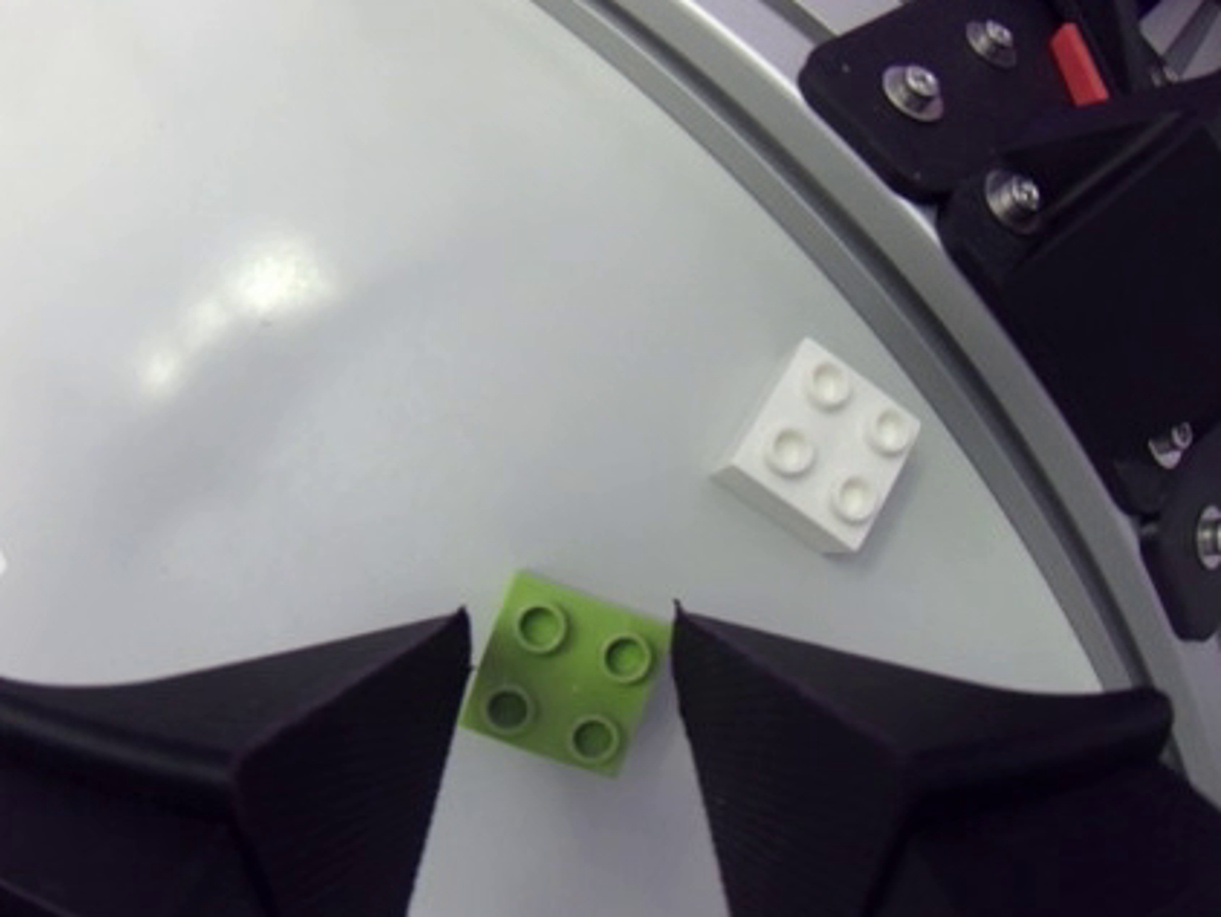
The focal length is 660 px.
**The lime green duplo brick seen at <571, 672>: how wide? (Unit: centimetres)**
Looks like 3.1 cm.

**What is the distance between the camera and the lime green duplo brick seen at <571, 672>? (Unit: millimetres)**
Somewhere near 116 mm.

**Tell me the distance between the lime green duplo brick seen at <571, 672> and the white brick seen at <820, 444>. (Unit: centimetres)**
Around 6.5 cm.

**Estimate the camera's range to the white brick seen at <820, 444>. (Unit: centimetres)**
The camera is 12.2 cm from the white brick seen at <820, 444>.

